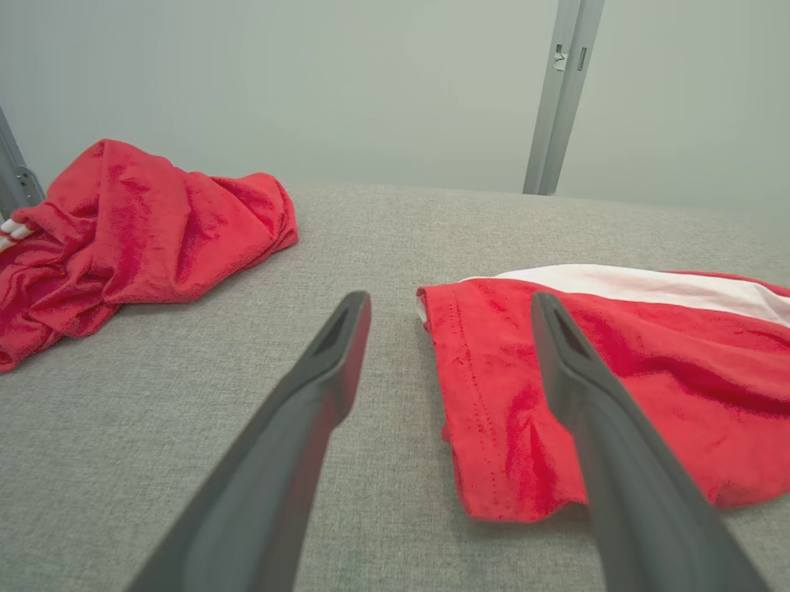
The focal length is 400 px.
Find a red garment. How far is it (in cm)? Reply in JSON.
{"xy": [146, 227], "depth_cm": 23.5}
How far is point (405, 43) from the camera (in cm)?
60.8
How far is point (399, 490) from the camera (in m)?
0.17
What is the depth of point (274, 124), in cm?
65.7
